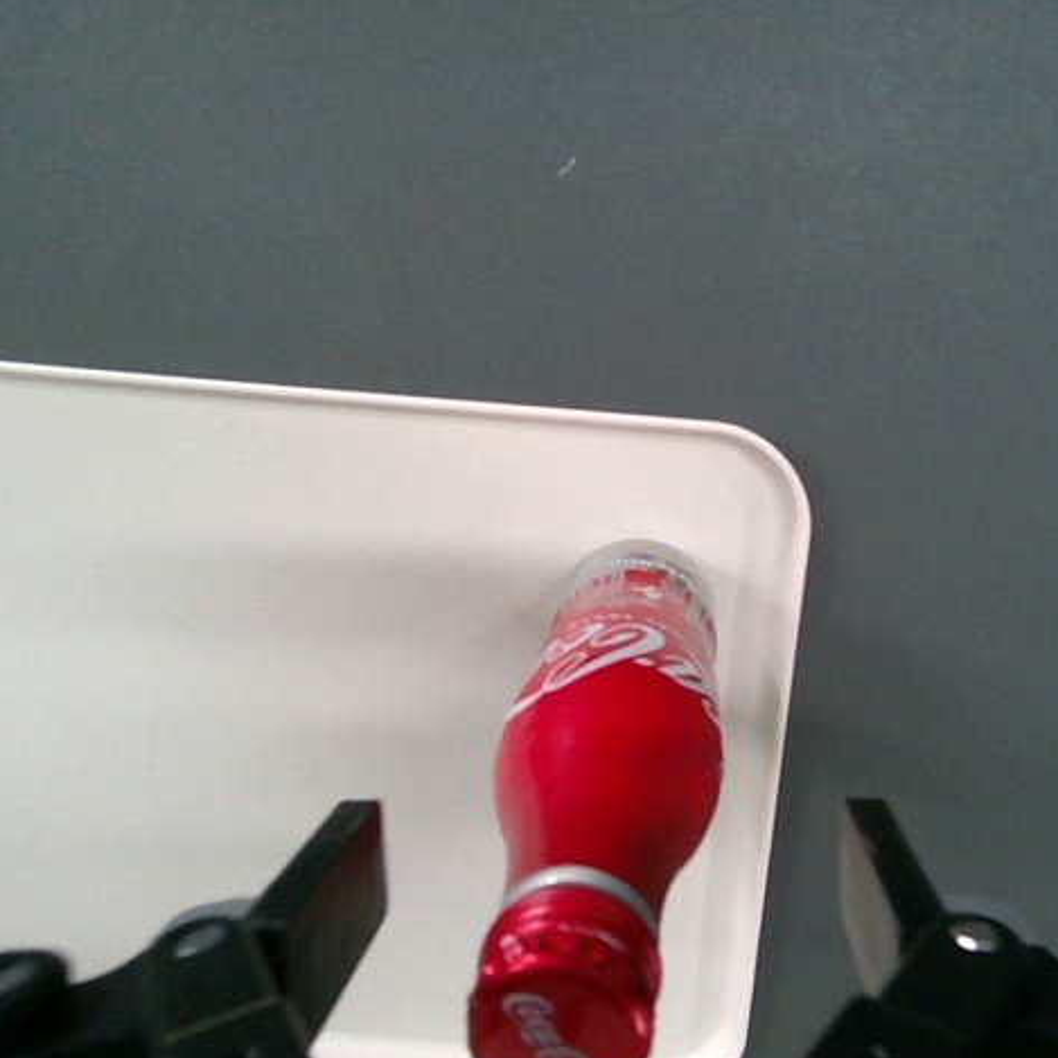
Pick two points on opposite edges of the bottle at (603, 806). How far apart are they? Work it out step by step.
True size ~ 3.9 cm
Edge pixels: (497, 795), (708, 818)
Size in the image = sqrt((708 - 497)**2 + (818 - 795)**2) = 212 px
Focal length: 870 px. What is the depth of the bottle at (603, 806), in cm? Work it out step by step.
Depth = focal length * true size / size in the image = 870 * 3.9 / 212 = 16.0 cm
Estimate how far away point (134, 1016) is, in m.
0.089
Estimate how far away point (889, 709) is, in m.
0.300
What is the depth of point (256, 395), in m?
0.277
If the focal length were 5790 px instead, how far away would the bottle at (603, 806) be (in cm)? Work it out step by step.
Depth = focal length * true size / size in the image = 5790 * 3.9 / 212 = 106.5 cm
